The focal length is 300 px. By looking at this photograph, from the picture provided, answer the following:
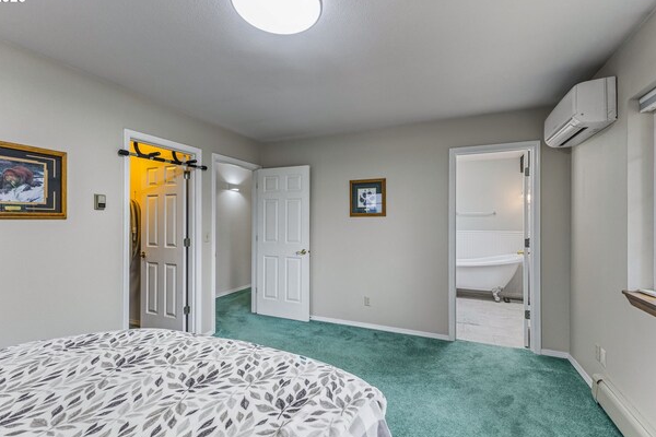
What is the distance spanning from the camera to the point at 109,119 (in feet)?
8.00

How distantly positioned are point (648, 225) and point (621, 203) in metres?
0.19

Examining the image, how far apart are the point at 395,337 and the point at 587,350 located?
165cm

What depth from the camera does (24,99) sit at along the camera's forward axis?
1951 mm

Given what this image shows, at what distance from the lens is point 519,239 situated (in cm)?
536

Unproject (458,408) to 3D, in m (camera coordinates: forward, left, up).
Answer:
(2.05, -0.89, -1.30)

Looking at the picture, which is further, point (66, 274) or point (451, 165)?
point (451, 165)

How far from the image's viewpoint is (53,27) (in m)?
1.75

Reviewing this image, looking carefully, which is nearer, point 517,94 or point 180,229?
point 517,94

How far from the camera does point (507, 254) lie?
5433mm

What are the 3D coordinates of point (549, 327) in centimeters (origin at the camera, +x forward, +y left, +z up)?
(288, -211, -104)

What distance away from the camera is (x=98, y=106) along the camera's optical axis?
2362mm

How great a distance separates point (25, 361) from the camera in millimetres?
1131

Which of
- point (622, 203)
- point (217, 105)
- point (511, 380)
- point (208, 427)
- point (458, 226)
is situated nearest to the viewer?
point (208, 427)

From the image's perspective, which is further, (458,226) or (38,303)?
(458,226)

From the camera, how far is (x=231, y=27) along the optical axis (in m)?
1.75

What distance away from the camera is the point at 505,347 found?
3.05 meters

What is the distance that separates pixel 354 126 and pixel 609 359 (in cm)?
300

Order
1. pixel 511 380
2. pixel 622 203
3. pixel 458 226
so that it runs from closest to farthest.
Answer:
pixel 622 203 → pixel 511 380 → pixel 458 226

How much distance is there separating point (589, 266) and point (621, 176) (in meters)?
0.81

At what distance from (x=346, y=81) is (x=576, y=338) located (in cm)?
296

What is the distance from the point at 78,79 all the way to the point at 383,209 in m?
3.02

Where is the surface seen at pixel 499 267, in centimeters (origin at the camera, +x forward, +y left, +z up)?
(493, -279, -80)
